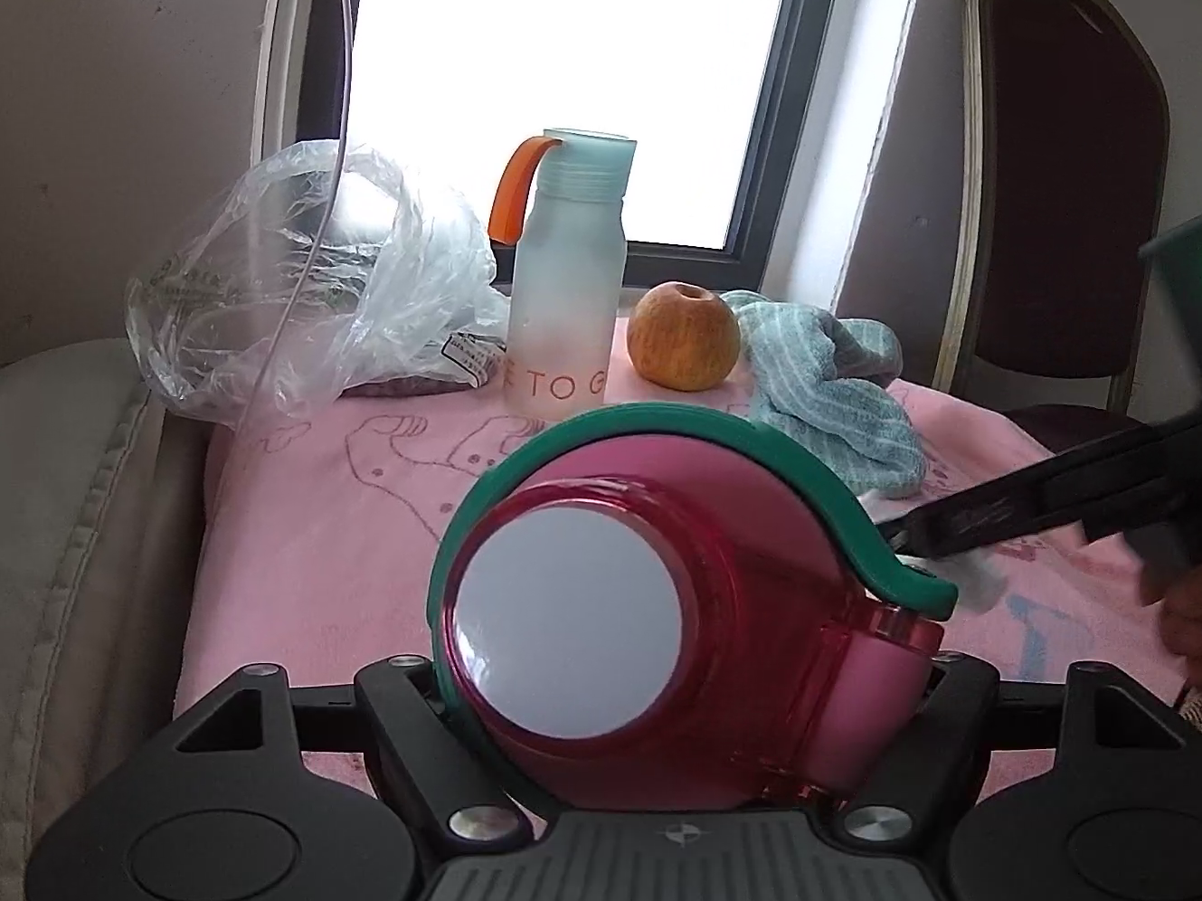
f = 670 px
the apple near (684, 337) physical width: 0.080 metres
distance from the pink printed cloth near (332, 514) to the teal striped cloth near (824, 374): 0.285 metres
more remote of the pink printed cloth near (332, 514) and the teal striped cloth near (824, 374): the teal striped cloth
